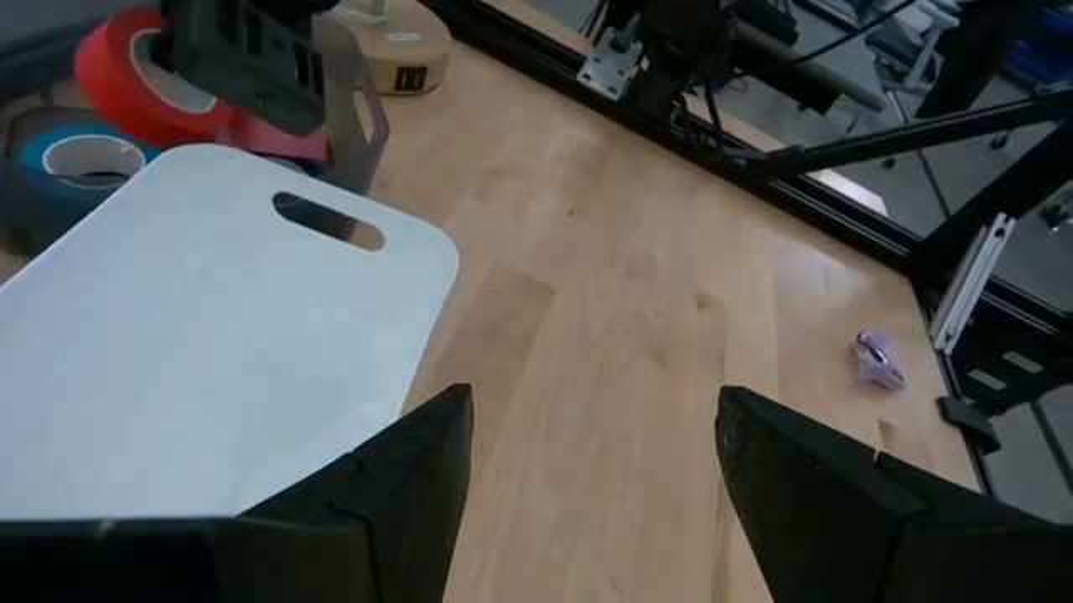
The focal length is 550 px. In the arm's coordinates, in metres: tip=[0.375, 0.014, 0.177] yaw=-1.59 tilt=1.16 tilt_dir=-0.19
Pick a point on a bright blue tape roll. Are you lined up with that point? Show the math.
Bright blue tape roll: at (72, 151)
Spot straight below the gripper: below the picture
Gap right in the picture ≈ -0.218 m
Gap up in the picture ≈ 0.191 m
Picture right, in the arm's axes = (cos(yaw), sin(yaw)) = (cos(-1.59), sin(-1.59)) = (-0.019, -1.000)
Picture up, in the arm's axes = (-sin(yaw), cos(yaw)) = (1.000, -0.019)
Move = gap right · picture right + gap up · picture up = -0.218 · (-0.019, -1.000) + 0.191 · (1.000, -0.019) = (0.195, 0.214) m
Target = tip + move = (0.375, 0.014) + (0.195, 0.214) = (0.570, 0.228) m
Length of the move = √(0.195² + 0.214²) = 0.290 m
Lined up (within 0.02 m)? 0.290 ≥ 0.02, so no
